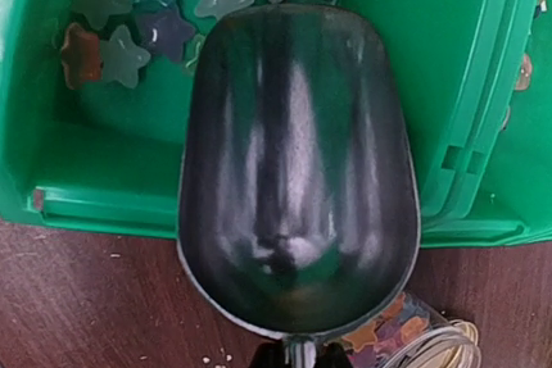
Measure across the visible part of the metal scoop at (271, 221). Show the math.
Real size: about 5.7 cm
Endpoints: (179, 221), (419, 221)
Apparent size = 419 - 179 = 240 px
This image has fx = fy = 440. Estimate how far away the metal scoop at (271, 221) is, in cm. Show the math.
Depth = focal length * real size / apparent size = 440 * 5.7 / 240 = 10.4 cm
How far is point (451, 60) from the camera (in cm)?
11.3
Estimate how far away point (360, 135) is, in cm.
10.4
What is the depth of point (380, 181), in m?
0.10
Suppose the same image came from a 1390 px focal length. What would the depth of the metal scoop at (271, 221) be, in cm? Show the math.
Depth = focal length * real size / apparent size = 1390 * 5.7 / 240 = 33.0 cm
